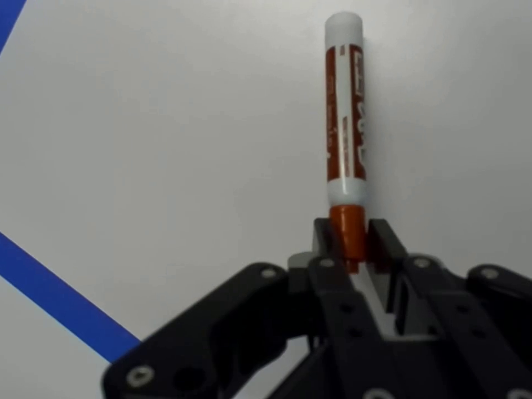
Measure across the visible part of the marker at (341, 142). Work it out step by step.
Real size: about 1.6 cm
Edge pixels: (327, 142), (364, 142)
Apparent size = 364 - 327 = 37 px
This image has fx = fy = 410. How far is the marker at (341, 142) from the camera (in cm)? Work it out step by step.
Distance = focal length * real size / apparent size = 410 * 1.6 / 37 = 17.7 cm
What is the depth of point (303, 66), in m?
0.212
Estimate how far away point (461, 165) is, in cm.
19.8
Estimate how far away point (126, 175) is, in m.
0.237
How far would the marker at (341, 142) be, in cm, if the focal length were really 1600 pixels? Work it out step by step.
Distance = focal length * real size / apparent size = 1600 * 1.6 / 37 = 69.2 cm
